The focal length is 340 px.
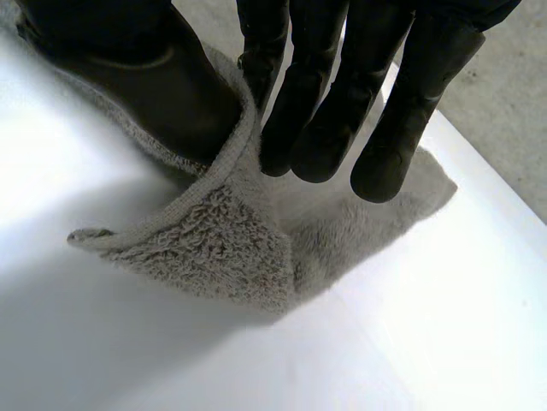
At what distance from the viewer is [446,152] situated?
1.744ft

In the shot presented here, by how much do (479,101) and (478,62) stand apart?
65 millimetres

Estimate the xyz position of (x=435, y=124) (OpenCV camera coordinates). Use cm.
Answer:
(28.3, -13.4, 57.5)

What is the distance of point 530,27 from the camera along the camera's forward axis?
515 millimetres

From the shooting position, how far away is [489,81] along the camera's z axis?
56.4 centimetres

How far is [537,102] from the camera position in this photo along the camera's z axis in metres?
0.533

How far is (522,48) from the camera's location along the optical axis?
526mm

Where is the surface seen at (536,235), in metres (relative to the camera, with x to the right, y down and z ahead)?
(0.391, 0.049, 0.490)

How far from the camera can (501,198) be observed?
519mm

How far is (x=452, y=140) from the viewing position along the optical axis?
57.2 centimetres

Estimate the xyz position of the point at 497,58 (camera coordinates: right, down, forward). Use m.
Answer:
(0.373, -0.237, 0.549)

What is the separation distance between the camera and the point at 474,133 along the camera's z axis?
59.8 cm

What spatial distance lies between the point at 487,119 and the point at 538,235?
8.29 inches

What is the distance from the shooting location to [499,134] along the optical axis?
57.5cm
